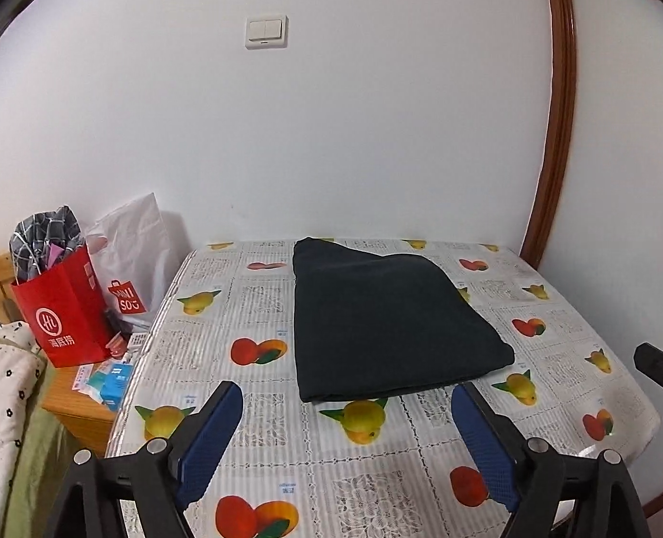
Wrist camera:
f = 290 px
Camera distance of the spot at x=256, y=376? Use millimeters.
about 366 millimeters
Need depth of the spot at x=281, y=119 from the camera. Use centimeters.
about 59.5 centimeters
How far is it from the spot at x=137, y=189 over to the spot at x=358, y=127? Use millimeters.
about 561 millimeters
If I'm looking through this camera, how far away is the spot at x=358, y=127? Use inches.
about 24.5 inches
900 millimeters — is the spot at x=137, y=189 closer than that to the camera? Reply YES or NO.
YES
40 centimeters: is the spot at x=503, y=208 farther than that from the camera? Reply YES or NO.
YES
